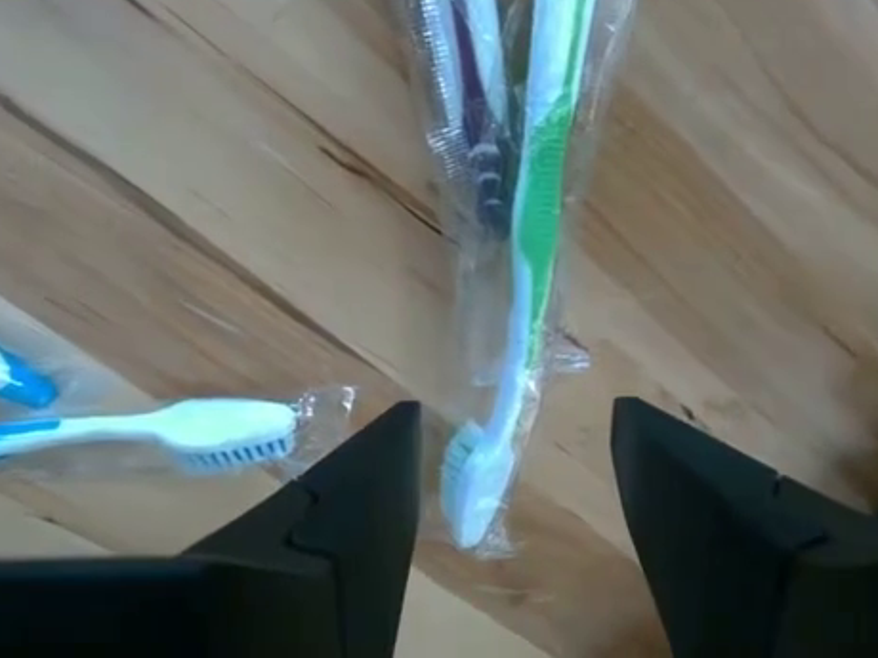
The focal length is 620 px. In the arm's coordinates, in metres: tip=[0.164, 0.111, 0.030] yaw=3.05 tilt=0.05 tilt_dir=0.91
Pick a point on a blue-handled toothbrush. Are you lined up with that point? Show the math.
Blue-handled toothbrush: pixel (77, 439)
Going straight down, the gripper lands at: (522, 350)
Error right in the picture ≈ -0.109 m
Error up in the picture ≈ -0.029 m
Picture right, in the arm's axes = (cos(yaw), sin(yaw)) = (cos(3.05), sin(3.05)) = (-0.996, 0.091)
Picture up, in the arm's axes = (-sin(yaw), cos(yaw)) = (-0.091, -0.996)
Move = error right × picture right + error up × picture up = -0.109 × (-0.996, 0.091) + (-0.029) × (-0.091, -0.996) = (0.111, 0.019) m
New position = tip + move = (0.164, 0.111) + (0.111, 0.019) = (0.275, 0.130) m
Distance to move = √(0.111² + 0.019²) = 0.113 m
Lined up (within 0.02 m)? 0.113 ≥ 0.02, so no
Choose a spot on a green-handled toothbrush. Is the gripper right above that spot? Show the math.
Green-handled toothbrush: pixel (518, 258)
Going straight down, the gripper lands at: (522, 350)
Error right in the picture ≈ -0.002 m
Error up in the picture ≈ 0.020 m
Picture right, in the arm's axes = (cos(yaw), sin(yaw)) = (cos(3.05), sin(3.05)) = (-0.996, 0.091)
Picture up, in the arm's axes = (-sin(yaw), cos(yaw)) = (-0.091, -0.996)
Move = error right × picture right + error up × picture up = -0.002 × (-0.996, 0.091) + 0.020 × (-0.091, -0.996) = (0.000, -0.020) m
New position = tip + move = (0.164, 0.111) + (0.000, -0.020) = (0.164, 0.091) m
Distance to move = √(0.000² + (-0.020)²) = 0.02000 m
Lined up (within 0.02 m)? 0.02000 ≥ 0.02, so no
